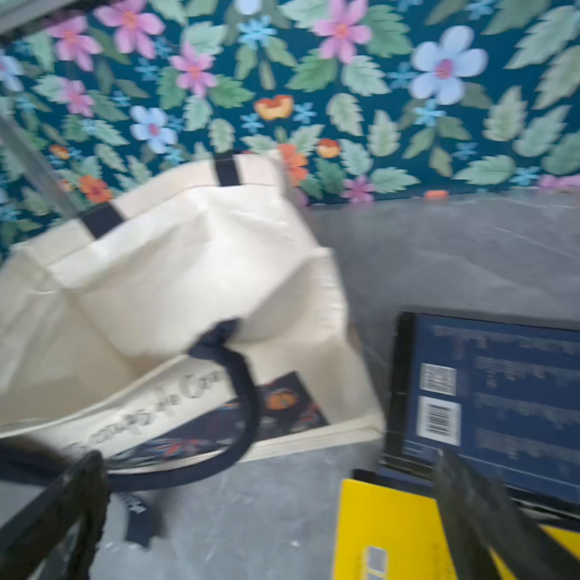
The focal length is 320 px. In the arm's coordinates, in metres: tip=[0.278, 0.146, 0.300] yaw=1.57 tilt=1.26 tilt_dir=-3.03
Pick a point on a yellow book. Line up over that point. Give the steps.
Yellow book: pixel (396, 517)
Where the gripper would land: (357, 566)
Offset right in the image ≈ 0.036 m
Offset up in the image ≈ 0.028 m
Image right, in the arm's axes = (cos(yaw), sin(yaw)) = (cos(1.57), sin(1.57)) = (0.001, 1.000)
Image up, in the arm's axes = (-sin(yaw), cos(yaw)) = (-1.000, 0.001)
Move = offset right × image right + offset up × image up = 0.036 × (0.001, 1.000) + 0.028 × (-1.000, 0.001) = (-0.028, 0.036) m
Goal = tip + move = (0.278, 0.146) + (-0.028, 0.036) = (0.250, 0.182) m
Length of the move = √((-0.028)² + 0.036²) = 0.046 m
Lined up before the move (within 0.02 m)? 0.046 ≥ 0.02, so no
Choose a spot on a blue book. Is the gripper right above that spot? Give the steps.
Blue book: pixel (536, 392)
Where the gripper would land: (357, 566)
Offset right in the image ≈ 0.176 m
Offset up in the image ≈ 0.109 m
Image right, in the arm's axes = (cos(yaw), sin(yaw)) = (cos(1.57), sin(1.57)) = (0.001, 1.000)
Image up, in the arm's axes = (-sin(yaw), cos(yaw)) = (-1.000, 0.001)
Move = offset right × image right + offset up × image up = 0.176 × (0.001, 1.000) + 0.109 × (-1.000, 0.001) = (-0.109, 0.176) m
Goal = tip + move = (0.278, 0.146) + (-0.109, 0.176) = (0.169, 0.322) m
Length of the move = √((-0.109)² + 0.176²) = 0.207 m
Lined up (within 0.02 m)? 0.207 ≥ 0.02, so no
